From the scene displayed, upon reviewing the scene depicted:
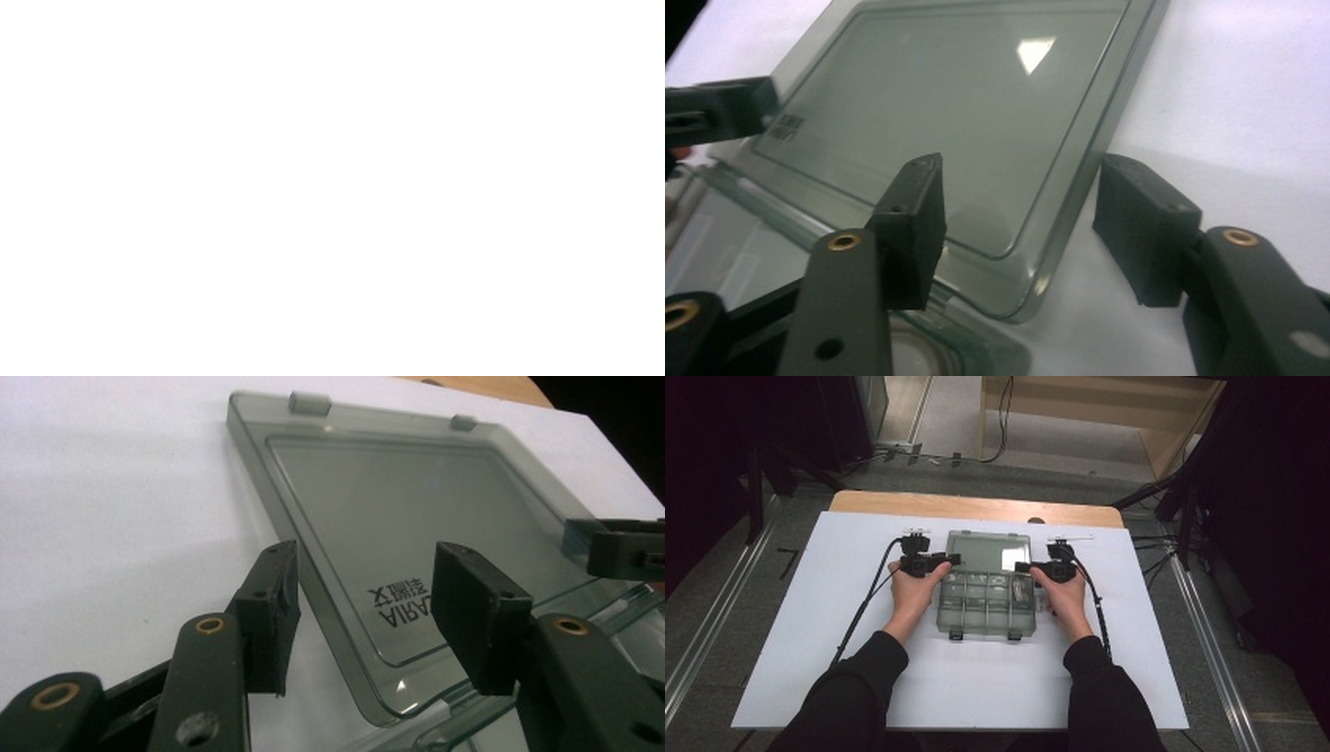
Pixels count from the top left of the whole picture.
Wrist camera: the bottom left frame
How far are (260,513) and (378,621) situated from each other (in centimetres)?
6.1

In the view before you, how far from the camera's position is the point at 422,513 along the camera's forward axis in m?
0.176

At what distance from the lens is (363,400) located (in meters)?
0.207

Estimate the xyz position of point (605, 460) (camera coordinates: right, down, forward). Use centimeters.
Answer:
(29.5, -11.3, 36.3)

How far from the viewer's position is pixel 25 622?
85 mm

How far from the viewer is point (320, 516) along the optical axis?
0.479ft

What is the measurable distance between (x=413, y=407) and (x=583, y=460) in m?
0.216

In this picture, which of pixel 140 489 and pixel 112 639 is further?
pixel 140 489

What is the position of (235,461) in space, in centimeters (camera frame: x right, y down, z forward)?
(-4.0, -4.2, 14.0)

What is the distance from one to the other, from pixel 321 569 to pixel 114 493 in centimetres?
7.3

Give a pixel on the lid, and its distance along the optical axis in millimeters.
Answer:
(408, 508), 173 millimeters

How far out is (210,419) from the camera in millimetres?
145

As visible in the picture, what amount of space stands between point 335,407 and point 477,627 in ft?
0.509

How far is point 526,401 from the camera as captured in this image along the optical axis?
403mm

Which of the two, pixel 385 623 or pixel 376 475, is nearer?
pixel 385 623

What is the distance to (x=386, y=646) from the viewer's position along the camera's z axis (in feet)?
0.380

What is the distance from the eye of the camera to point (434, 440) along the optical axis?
0.722 ft

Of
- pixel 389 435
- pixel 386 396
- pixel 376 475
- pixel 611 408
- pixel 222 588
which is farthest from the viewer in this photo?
pixel 611 408
